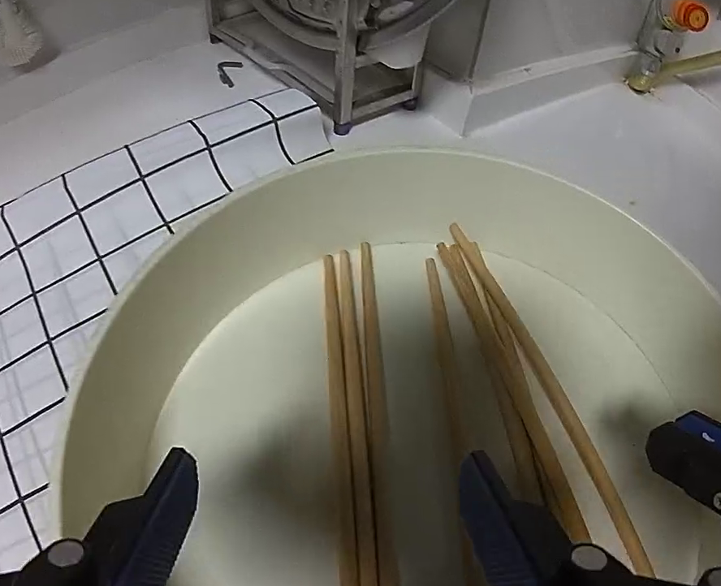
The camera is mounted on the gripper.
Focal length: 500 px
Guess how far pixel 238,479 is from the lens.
I'd say 184 mm.

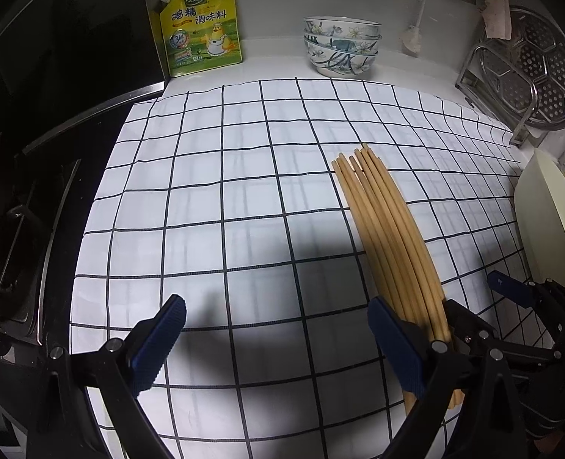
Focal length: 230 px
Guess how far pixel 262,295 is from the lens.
I'd say 147 mm.

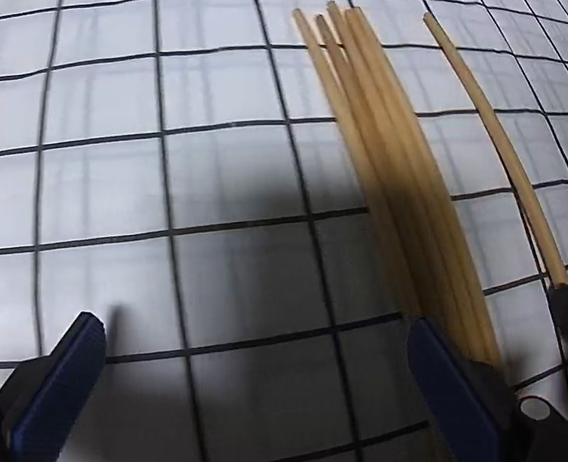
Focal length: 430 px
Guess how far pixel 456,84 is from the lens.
I'd say 182 mm.

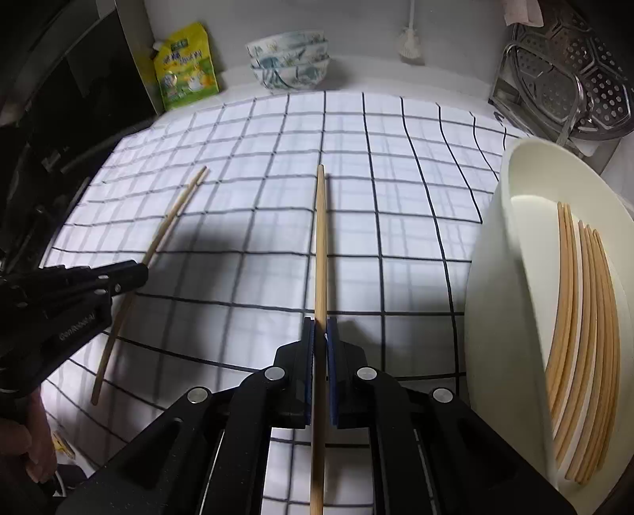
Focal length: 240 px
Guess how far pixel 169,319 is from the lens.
I'd say 144 mm.

